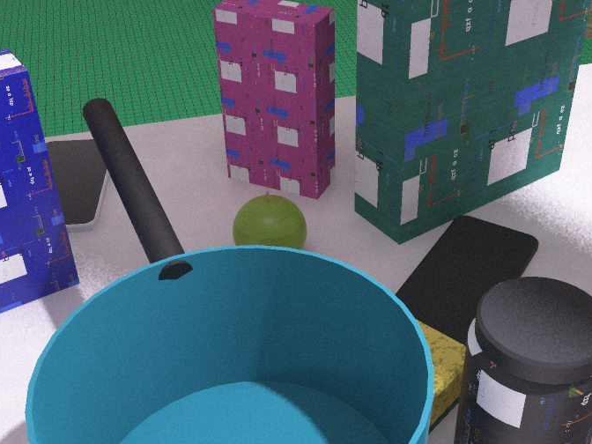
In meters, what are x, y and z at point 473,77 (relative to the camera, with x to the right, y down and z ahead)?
(0.139, -0.113, 0.618)

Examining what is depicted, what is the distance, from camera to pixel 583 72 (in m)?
0.927

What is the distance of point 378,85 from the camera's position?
2.008 ft

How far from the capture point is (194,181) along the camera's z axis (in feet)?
2.482

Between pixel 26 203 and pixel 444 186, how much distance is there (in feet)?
1.074

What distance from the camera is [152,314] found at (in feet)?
1.594

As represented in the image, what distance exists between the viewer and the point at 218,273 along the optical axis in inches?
19.25

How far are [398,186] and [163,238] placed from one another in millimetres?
224

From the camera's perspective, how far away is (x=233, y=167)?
0.750 m

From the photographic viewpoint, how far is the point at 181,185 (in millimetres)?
752

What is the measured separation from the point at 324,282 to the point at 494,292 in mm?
104

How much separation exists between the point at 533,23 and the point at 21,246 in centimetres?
42.9

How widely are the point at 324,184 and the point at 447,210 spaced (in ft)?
0.387

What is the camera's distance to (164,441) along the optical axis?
50.4 cm

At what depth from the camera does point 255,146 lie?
0.724m

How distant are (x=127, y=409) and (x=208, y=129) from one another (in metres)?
0.400

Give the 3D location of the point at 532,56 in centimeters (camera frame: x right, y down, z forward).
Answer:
(19.4, -13.6, 64.8)

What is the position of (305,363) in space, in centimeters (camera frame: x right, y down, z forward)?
(0.6, 9.3, 52.5)
